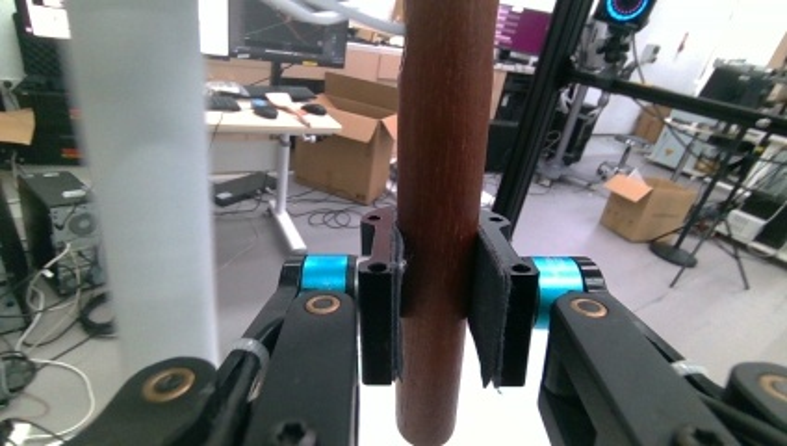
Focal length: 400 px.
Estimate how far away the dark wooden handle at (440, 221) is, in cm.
9.0
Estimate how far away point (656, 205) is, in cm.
259.3
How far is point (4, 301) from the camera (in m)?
1.24
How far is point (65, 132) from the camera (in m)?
2.15
